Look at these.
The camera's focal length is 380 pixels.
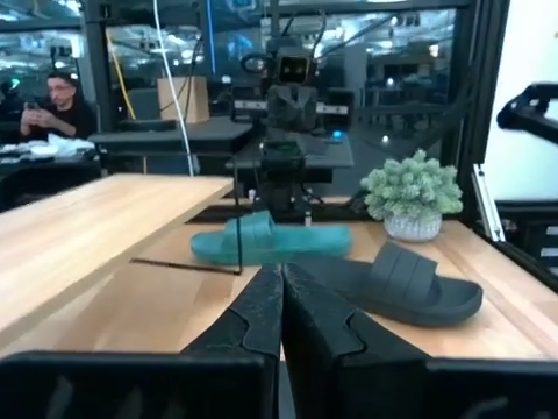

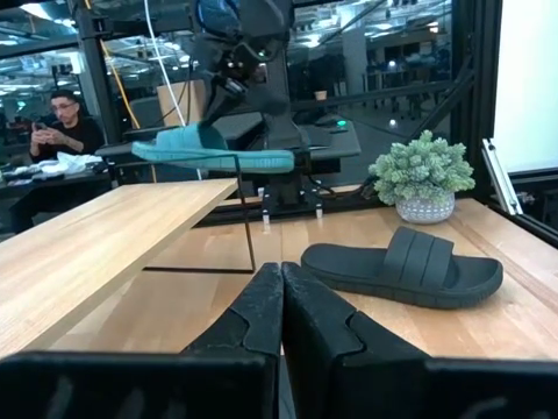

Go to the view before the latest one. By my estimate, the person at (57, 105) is 200cm from the camera.
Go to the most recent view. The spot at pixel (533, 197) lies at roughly 77cm from the camera.
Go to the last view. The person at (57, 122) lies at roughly 206cm from the camera.
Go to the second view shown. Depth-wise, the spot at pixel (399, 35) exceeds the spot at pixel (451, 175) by 222cm.
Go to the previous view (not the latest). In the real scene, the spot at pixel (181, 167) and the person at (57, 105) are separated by 140cm, point to point.
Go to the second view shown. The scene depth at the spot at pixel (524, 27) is 70cm.
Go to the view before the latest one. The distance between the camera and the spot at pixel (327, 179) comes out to 106cm.
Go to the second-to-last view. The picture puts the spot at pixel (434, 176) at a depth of 63cm.
